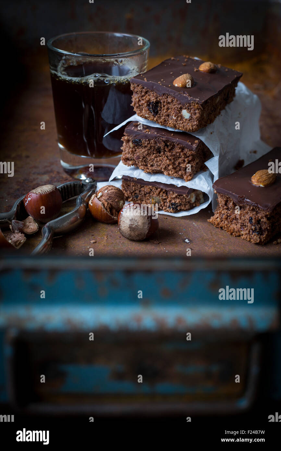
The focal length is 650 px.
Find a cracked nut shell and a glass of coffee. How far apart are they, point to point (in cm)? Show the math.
Cracked nut shell: pixel (107, 204), depth ~ 38.7 cm
Glass of coffee: pixel (93, 96), depth ~ 41.6 cm
Offset across the image ~ 7.1 cm
Depth offset = 41.6 - 38.7 = 2.9 cm
Total distance = sqrt(offset across the image**2 + depth offset**2) = sqrt(7.1**2 + 2.9**2) = 7.7 cm
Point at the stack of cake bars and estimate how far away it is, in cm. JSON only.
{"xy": [177, 116], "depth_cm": 39.2}
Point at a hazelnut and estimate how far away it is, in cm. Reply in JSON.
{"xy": [137, 222], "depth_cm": 37.1}
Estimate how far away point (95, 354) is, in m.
0.258
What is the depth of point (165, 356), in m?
0.259
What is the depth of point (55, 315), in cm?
25.6
